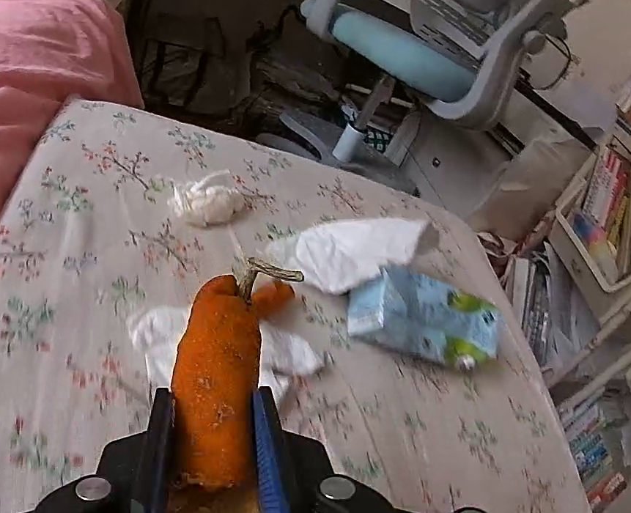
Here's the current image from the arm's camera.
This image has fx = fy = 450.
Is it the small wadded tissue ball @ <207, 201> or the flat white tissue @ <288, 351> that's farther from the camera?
the small wadded tissue ball
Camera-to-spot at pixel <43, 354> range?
196 millimetres
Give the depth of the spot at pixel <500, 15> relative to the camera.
702 millimetres
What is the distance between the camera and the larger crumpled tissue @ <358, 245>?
344 millimetres
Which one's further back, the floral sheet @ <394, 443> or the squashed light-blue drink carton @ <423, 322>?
the squashed light-blue drink carton
